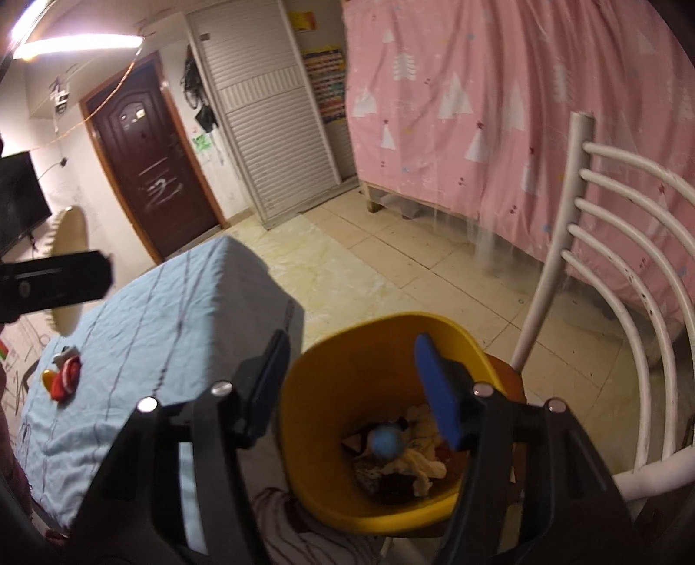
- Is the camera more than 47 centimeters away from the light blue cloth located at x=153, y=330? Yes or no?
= No.
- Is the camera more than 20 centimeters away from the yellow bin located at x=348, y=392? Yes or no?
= Yes.
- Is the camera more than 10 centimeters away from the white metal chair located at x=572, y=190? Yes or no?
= Yes.
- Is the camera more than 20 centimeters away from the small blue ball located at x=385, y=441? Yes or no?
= Yes.
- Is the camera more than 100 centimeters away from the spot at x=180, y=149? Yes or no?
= Yes.
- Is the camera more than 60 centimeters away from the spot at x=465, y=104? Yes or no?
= Yes.
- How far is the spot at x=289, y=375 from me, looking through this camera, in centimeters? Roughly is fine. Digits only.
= 27
